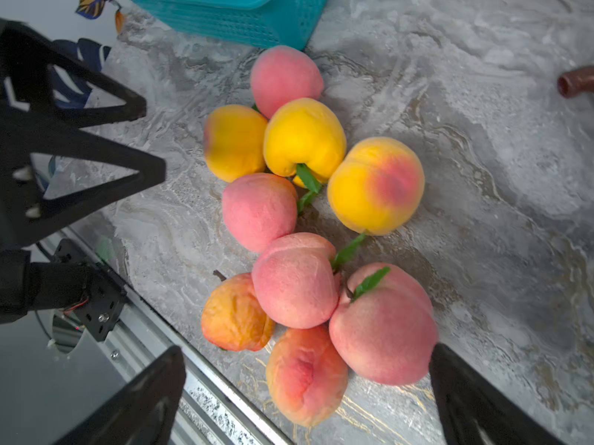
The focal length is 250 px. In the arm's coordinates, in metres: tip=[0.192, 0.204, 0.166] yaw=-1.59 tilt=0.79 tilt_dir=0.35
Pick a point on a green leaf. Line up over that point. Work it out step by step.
Green leaf: at (371, 282)
Spot straight below the gripper: (352, 328)
Error right in the image ≈ 0.013 m
Error up in the image ≈ 0.029 m
Image right, in the arm's axes = (cos(yaw), sin(yaw)) = (cos(-1.59), sin(-1.59)) = (-0.019, -1.000)
Image up, in the arm's axes = (-sin(yaw), cos(yaw)) = (1.000, -0.019)
Move = error right * image right + error up * image up = 0.013 * (-0.019, -1.000) + 0.029 * (1.000, -0.019) = (0.029, -0.014) m
Target = tip + move = (0.192, 0.204) + (0.029, -0.014) = (0.221, 0.190) m
Distance to move = sqrt(0.029^2 + (-0.014)^2) = 0.032 m
Lined up to begin with (within 0.02 m)? 0.032 >= 0.02, so no
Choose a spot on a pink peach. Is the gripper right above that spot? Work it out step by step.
Pink peach: at (260, 198)
Spot straight below the gripper: (352, 328)
Error right in the image ≈ -0.081 m
Error up in the image ≈ 0.097 m
Image right, in the arm's axes = (cos(yaw), sin(yaw)) = (cos(-1.59), sin(-1.59)) = (-0.019, -1.000)
Image up, in the arm's axes = (-sin(yaw), cos(yaw)) = (1.000, -0.019)
Move = error right * image right + error up * image up = -0.081 * (-0.019, -1.000) + 0.097 * (1.000, -0.019) = (0.099, 0.079) m
Target = tip + move = (0.192, 0.204) + (0.099, 0.079) = (0.291, 0.283) m
Distance to move = sqrt(0.099^2 + 0.079^2) = 0.127 m
Lined up (within 0.02 m)? 0.127 >= 0.02, so no
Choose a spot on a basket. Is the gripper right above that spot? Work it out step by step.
Basket: at (265, 23)
Spot straight below the gripper: (352, 328)
Error right in the image ≈ -0.087 m
Error up in the image ≈ 0.289 m
Image right, in the arm's axes = (cos(yaw), sin(yaw)) = (cos(-1.59), sin(-1.59)) = (-0.019, -1.000)
Image up, in the arm's axes = (-sin(yaw), cos(yaw)) = (1.000, -0.019)
Move = error right * image right + error up * image up = -0.087 * (-0.019, -1.000) + 0.289 * (1.000, -0.019) = (0.291, 0.082) m
Target = tip + move = (0.192, 0.204) + (0.291, 0.082) = (0.483, 0.286) m
Distance to move = sqrt(0.291^2 + 0.082^2) = 0.302 m
Lined up (within 0.02 m)? 0.302 >= 0.02, so no
